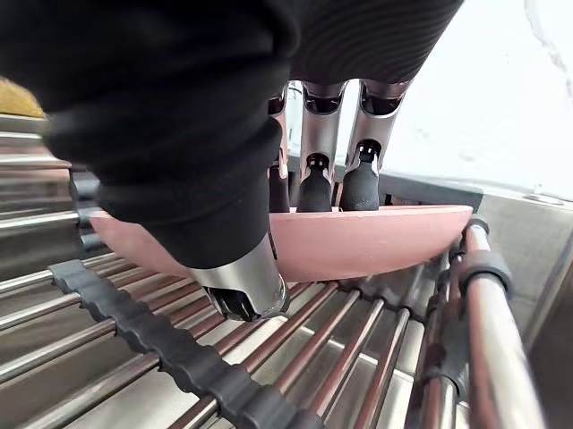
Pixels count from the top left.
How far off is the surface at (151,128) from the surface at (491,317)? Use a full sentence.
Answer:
The distance of the surface at (491,317) from the surface at (151,128) is about 83mm.
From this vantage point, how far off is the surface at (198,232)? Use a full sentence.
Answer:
The surface at (198,232) appears at a camera distance of 61mm.
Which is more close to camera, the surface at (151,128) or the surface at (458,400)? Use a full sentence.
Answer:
Of the surface at (151,128) and the surface at (458,400), the camera is closer to the surface at (151,128).
